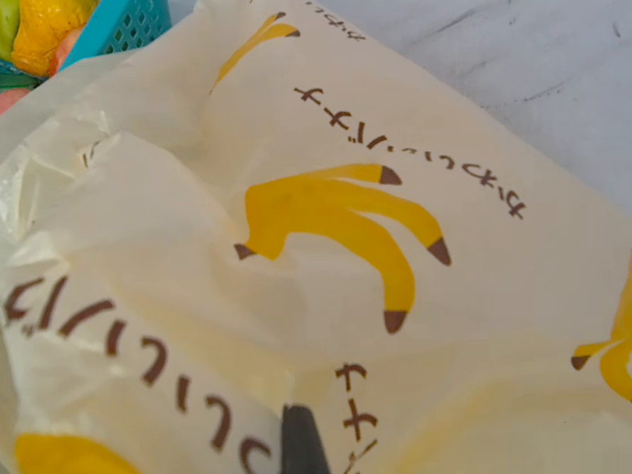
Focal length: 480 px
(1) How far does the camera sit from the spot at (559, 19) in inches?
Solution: 12.2
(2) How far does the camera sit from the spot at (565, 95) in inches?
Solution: 11.8
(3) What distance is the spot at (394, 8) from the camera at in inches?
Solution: 12.8
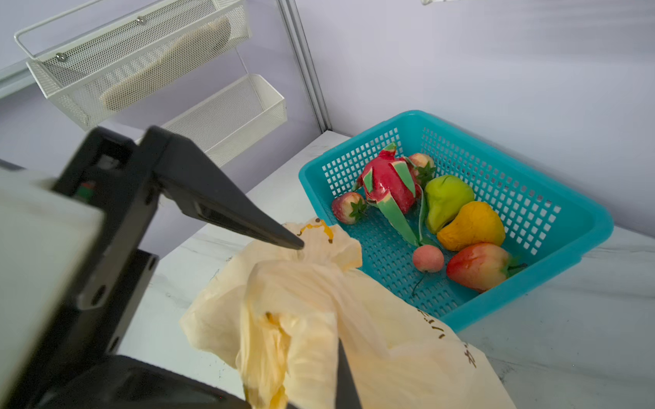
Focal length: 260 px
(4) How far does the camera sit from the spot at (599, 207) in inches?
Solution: 10.7
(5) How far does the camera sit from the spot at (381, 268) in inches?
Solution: 16.3
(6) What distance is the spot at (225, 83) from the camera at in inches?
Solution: 23.5
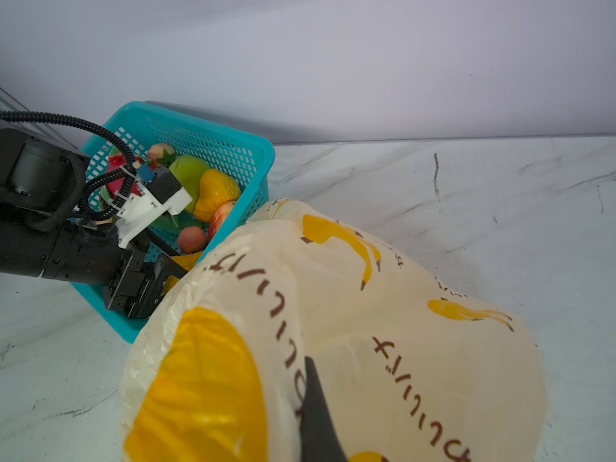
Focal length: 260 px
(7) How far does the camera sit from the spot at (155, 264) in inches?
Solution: 10.6
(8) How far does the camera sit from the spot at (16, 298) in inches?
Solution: 17.5
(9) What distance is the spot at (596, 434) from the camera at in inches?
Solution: 9.6
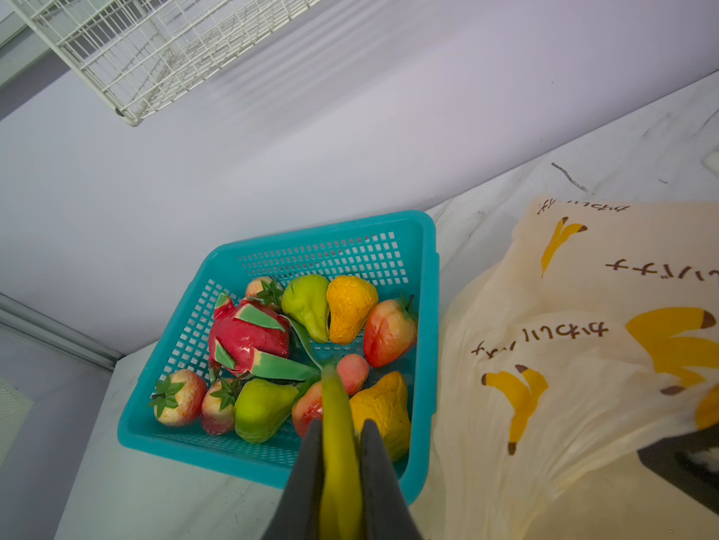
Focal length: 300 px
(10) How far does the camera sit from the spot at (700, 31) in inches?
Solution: 16.0
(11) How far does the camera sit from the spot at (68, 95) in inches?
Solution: 12.3
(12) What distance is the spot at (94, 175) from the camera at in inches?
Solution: 14.6
